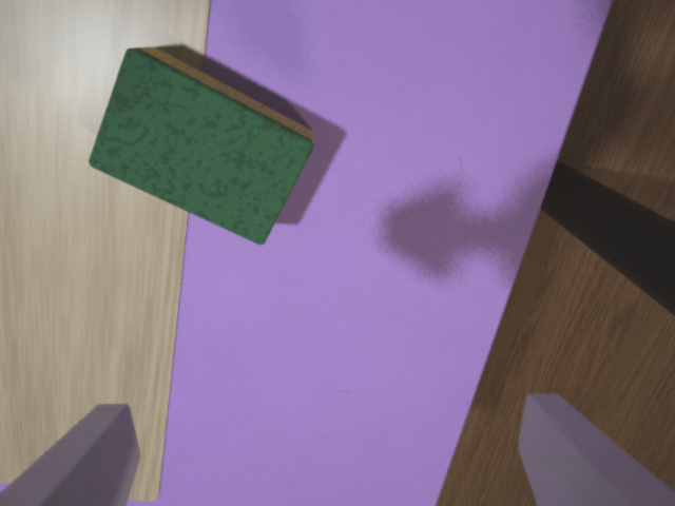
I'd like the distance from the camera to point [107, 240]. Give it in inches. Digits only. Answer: 10.5
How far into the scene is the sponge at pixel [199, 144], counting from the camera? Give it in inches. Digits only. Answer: 8.5
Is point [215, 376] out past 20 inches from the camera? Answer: No.
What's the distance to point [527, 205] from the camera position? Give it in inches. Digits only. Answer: 10.4
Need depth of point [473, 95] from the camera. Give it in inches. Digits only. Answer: 9.5
